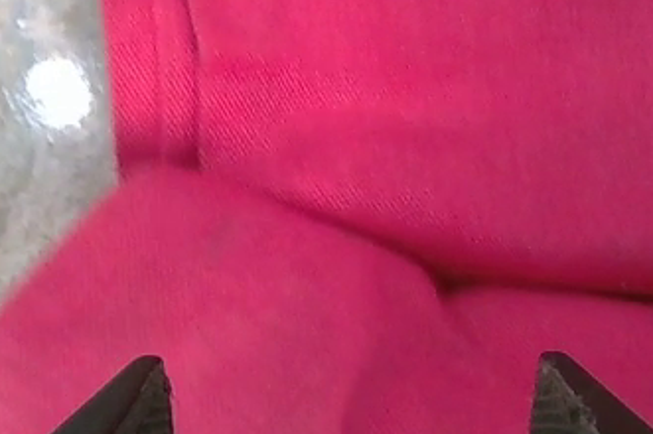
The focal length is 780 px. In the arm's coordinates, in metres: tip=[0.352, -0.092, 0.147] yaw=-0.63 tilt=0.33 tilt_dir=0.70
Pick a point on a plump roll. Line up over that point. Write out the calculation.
Plump roll: at (362, 361)
Spot straight below the gripper: (315, 186)
Offset right in the image ≈ 0.007 m
Offset up in the image ≈ -0.028 m
Image right, in the arm's axes = (cos(yaw), sin(yaw)) = (cos(-0.63), sin(-0.63)) = (0.808, -0.589)
Image up, in the arm's axes = (-sin(yaw), cos(yaw)) = (0.589, 0.808)
Move = offset right × image right + offset up × image up = 0.007 × (0.808, -0.589) + (-0.028) × (0.589, 0.808) = (-0.011, -0.027) m
New position = tip + move = (0.352, -0.092) + (-0.011, -0.027) = (0.341, -0.119) m
Length of the move = √((-0.011)² + (-0.027)²) = 0.029 m
Lined up before the move (within 0.02 m)? 0.029 ≥ 0.02, so no
